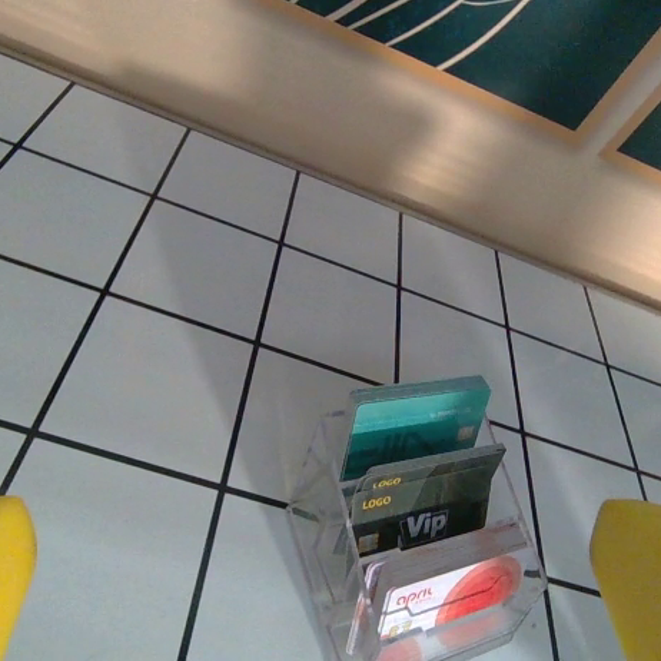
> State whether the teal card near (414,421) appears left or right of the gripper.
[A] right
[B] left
[A] right
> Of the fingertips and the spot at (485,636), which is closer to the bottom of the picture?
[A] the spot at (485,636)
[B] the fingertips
[A] the spot at (485,636)
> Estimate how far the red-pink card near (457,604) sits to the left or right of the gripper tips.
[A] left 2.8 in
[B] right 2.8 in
[B] right 2.8 in
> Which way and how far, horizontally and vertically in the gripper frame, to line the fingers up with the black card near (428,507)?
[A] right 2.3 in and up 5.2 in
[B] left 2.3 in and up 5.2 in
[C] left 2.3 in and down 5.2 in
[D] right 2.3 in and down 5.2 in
[D] right 2.3 in and down 5.2 in
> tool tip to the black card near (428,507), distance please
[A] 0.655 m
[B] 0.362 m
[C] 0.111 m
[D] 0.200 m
[D] 0.200 m
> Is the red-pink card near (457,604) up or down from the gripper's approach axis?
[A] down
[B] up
[A] down
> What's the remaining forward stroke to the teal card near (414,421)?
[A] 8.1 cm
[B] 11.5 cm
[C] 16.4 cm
[C] 16.4 cm
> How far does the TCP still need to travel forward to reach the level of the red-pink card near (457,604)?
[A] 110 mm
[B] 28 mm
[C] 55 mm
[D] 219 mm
[A] 110 mm
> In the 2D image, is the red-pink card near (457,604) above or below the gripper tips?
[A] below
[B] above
[A] below
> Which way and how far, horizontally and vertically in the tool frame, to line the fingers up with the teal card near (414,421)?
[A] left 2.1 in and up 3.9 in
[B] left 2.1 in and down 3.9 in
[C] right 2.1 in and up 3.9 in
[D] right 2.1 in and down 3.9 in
[D] right 2.1 in and down 3.9 in
